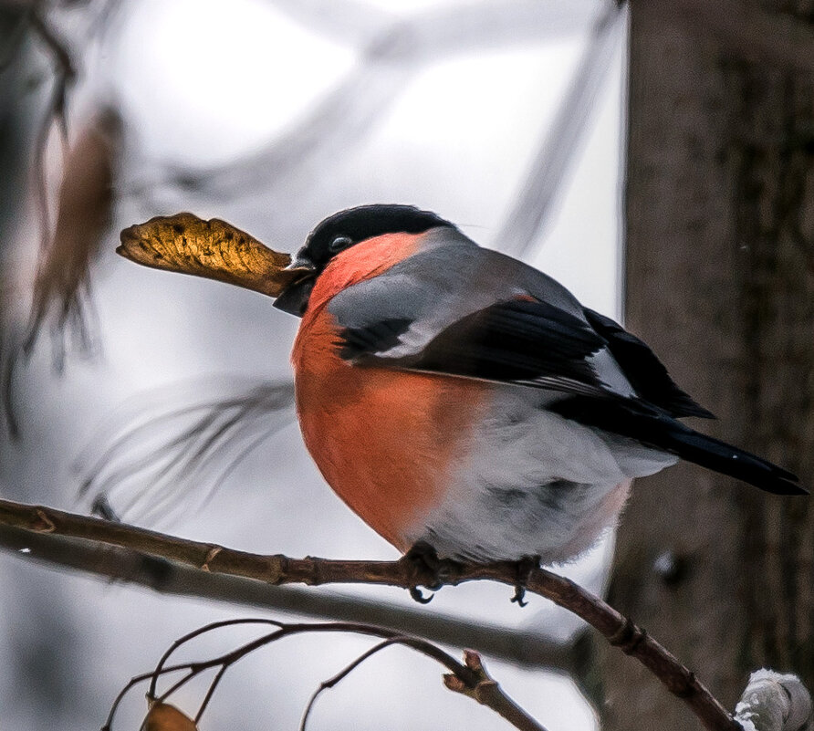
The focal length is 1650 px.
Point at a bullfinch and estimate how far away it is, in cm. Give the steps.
Position in the image: (479, 395)
Opposite edges: (282, 293), (797, 494)
Size in pixels = √((797 - 282)² + (494 - 293)²) = 553 px
Physical size ≈ 14.0 cm
Depth = focal length · physical size / size in pixels = 1650 · 14.0 / 553 = 41.8 cm
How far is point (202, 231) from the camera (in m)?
0.39
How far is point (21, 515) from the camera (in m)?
0.34
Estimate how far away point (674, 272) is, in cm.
47.7
